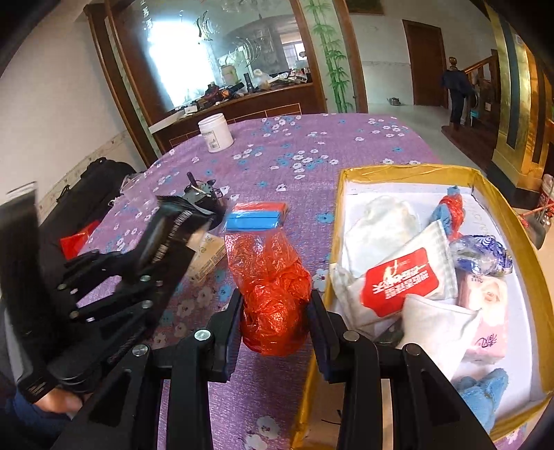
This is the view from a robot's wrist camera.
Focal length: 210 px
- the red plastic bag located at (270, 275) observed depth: 114 millimeters
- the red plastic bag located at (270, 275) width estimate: 37 millimeters
